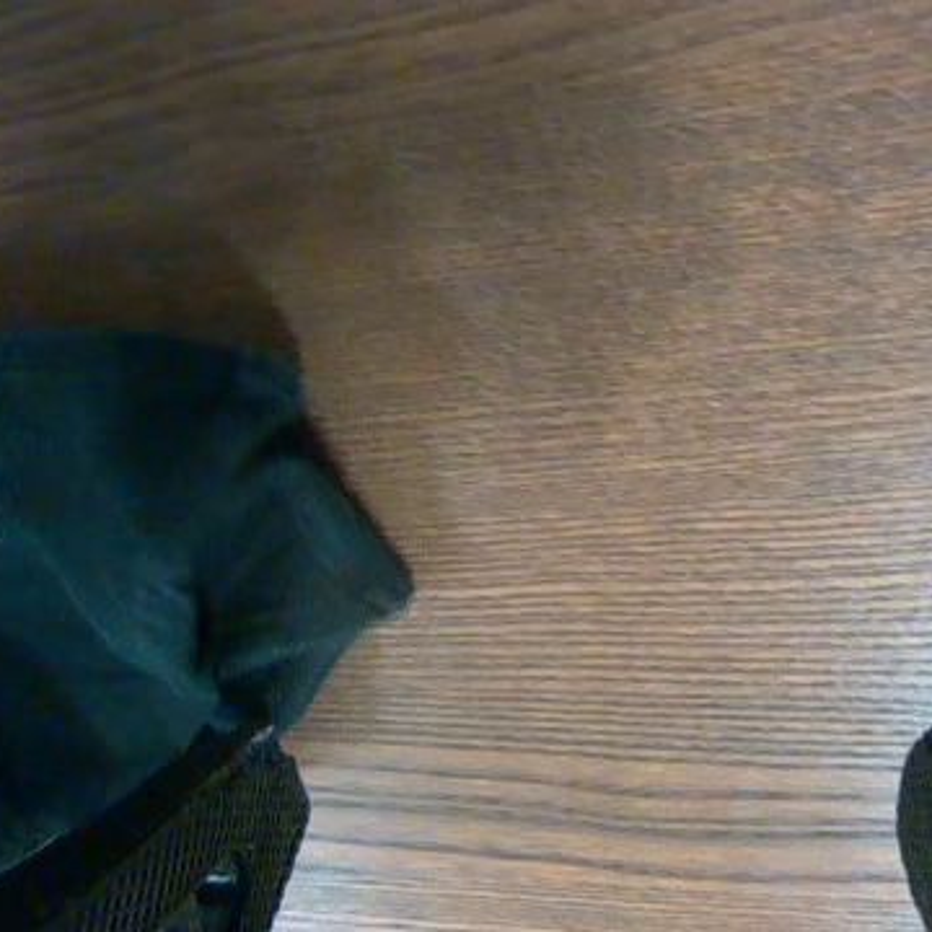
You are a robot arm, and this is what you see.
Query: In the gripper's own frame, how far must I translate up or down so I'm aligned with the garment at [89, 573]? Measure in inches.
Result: down: 1.2 in
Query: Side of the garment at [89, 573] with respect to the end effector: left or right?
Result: left
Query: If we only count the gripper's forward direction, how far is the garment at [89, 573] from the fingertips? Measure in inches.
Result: approx. 3.5 in
